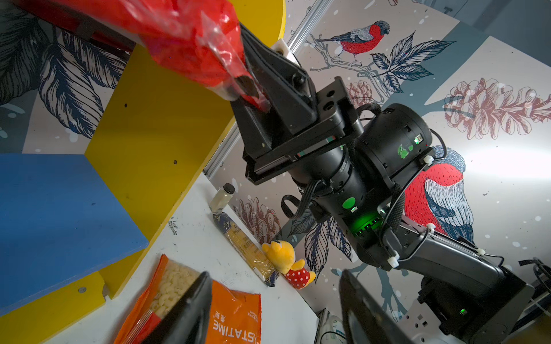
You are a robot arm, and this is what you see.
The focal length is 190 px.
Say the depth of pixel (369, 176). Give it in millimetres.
208
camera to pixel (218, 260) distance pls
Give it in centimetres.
55.6
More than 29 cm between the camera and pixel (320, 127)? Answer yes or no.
No
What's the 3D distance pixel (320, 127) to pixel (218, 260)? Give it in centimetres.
54.3
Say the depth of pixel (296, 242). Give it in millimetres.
768
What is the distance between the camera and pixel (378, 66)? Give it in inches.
25.9
